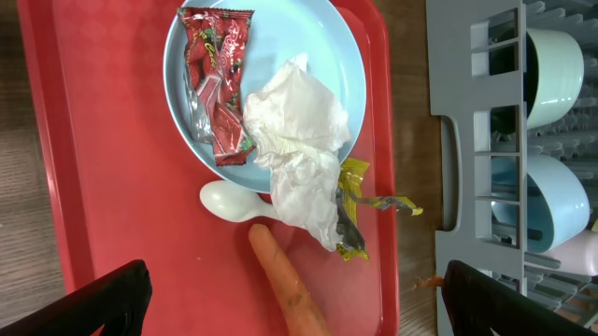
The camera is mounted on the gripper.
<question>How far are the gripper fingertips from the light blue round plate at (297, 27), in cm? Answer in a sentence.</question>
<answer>Measured at the fingertips, my distance to the light blue round plate at (297, 27) is 24.5 centimetres.</answer>
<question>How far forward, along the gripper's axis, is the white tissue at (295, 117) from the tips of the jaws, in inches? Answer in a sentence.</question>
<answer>The along-axis distance from the fingertips to the white tissue at (295, 117) works out to 6.1 inches.</answer>
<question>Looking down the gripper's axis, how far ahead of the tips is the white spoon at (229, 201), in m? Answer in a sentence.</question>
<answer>Along where the gripper points, the separation between its tips and the white spoon at (229, 201) is 0.141 metres.</answer>
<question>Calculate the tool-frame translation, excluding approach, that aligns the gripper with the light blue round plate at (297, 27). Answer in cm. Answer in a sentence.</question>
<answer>Aligning the claw with the light blue round plate at (297, 27) in the tool frame takes 0.1 centimetres to the left and 6.7 centimetres up.</answer>
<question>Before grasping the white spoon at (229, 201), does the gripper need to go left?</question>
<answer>yep</answer>
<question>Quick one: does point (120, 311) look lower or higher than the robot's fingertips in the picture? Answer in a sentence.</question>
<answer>Point (120, 311) is lower in the picture.</answer>
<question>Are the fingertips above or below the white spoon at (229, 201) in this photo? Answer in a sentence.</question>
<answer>The fingertips appear below the white spoon at (229, 201) in the photo.</answer>
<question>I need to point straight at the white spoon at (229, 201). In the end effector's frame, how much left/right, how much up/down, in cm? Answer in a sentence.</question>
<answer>To line the gripper up with the white spoon at (229, 201) in its own frame, it should move 5.7 centimetres to the left and 6.1 centimetres down.</answer>
